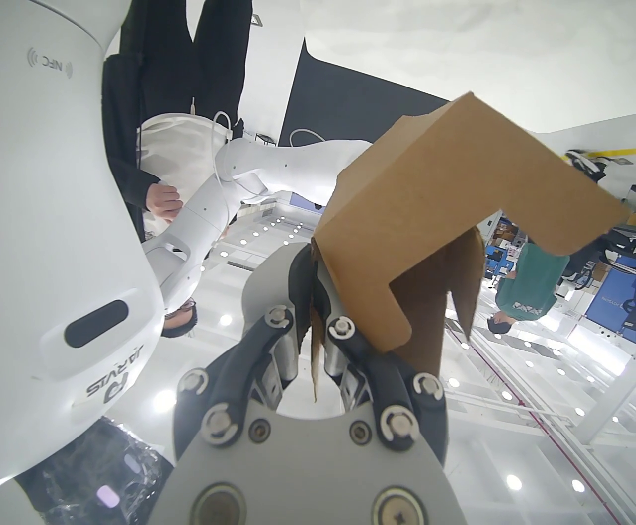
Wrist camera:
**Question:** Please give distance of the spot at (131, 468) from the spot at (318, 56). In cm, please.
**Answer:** 85.4

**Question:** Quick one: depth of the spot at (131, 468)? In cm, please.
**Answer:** 32.8

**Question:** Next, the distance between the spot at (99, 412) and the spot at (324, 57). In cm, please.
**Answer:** 73.2

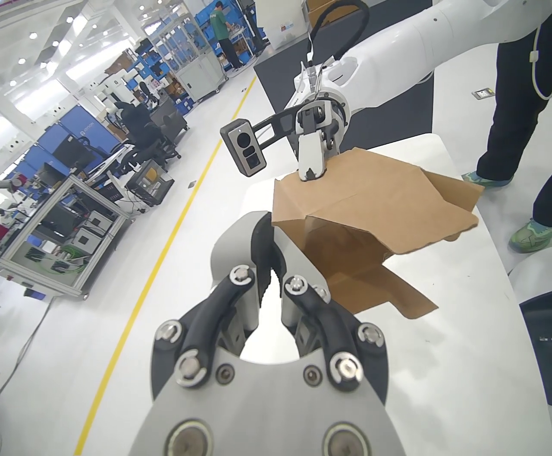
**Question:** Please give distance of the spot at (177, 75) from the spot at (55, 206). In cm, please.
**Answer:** 432.3

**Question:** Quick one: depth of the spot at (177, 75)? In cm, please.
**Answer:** 499.8

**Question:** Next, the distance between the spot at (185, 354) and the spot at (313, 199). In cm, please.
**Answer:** 12.2

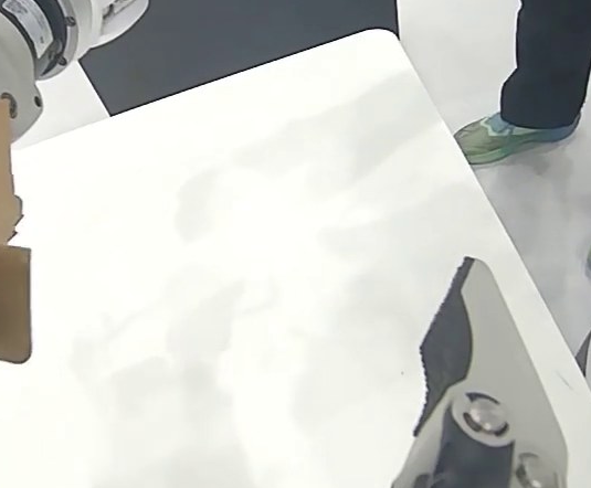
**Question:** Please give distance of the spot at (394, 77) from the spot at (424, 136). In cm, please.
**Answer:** 9.4

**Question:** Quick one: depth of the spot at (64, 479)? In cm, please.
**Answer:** 39.2

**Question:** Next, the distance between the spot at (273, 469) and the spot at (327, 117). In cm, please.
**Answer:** 34.8

